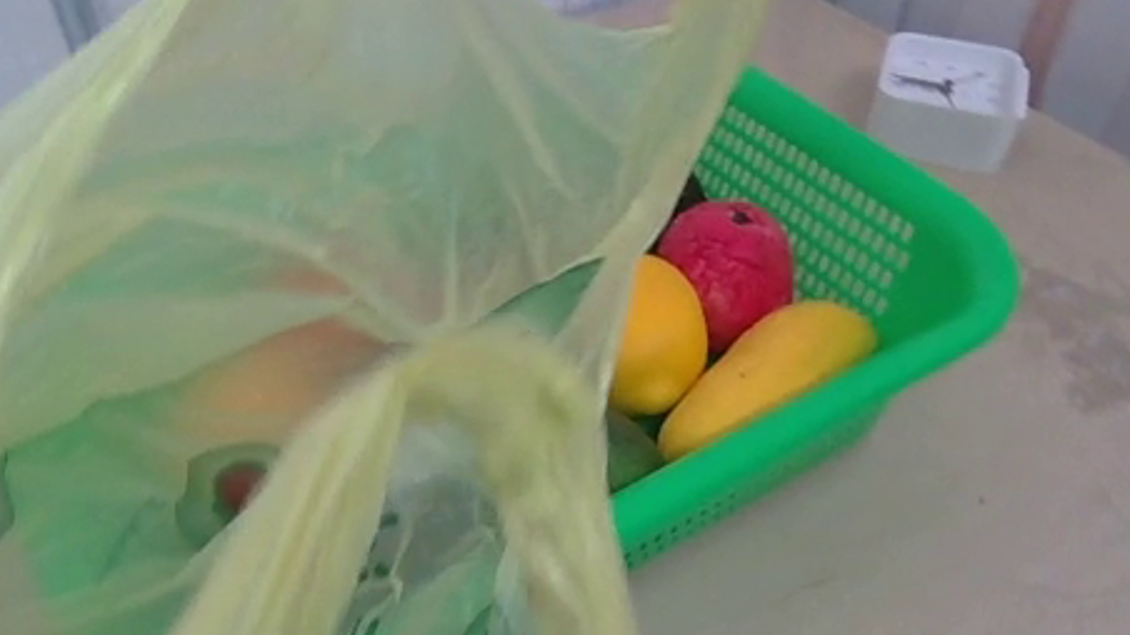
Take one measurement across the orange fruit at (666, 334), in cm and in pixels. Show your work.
True size ≈ 6.3 cm
Edges: (650, 413), (680, 274)
Apparent size = √((680 − 650)² + (413 − 274)²) = 142 px
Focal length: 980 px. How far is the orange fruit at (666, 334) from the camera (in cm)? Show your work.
Distance from the camera = focal length × true size ÷ apparent size = 980 × 6.3 ÷ 142 = 43.5 cm
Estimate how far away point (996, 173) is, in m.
0.597
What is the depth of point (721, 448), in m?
0.317
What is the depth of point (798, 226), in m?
0.470
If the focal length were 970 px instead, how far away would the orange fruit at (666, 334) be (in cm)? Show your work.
Distance from the camera = focal length × true size ÷ apparent size = 970 × 6.3 ÷ 142 = 43.0 cm
